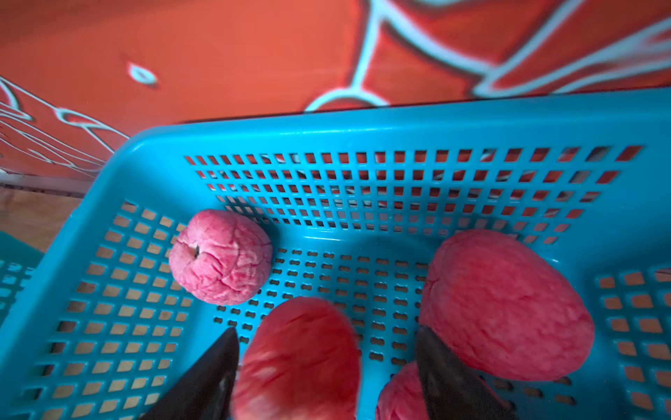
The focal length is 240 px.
**Question:** What side-to-side motion aligns the claw with the basket located at (360, 187)?
**Answer:** Right 20 mm

**Question:** How much more must the gripper move forward for its fingers to be level with the basket located at (360, 187)?
**Answer:** Roughly 80 mm

**Question:** Need the vertical delta between the gripper's pointing axis and the basket located at (360, 187) in gripper coordinates.
**Answer:** Up 29 mm

